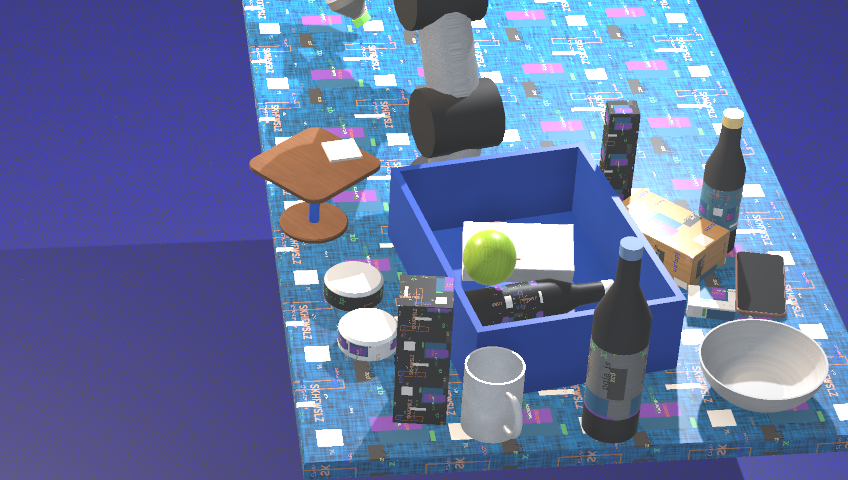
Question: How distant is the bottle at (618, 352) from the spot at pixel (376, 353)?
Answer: approx. 0.37 meters

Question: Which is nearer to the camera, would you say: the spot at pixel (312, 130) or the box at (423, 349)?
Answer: the box at (423, 349)

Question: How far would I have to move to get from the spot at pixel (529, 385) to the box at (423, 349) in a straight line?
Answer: approx. 0.20 meters

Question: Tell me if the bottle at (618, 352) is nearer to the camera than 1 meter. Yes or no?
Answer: no

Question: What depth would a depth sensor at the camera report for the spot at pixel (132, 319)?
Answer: approx. 4.17 meters

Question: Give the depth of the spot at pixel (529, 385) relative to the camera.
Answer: approx. 3.04 meters

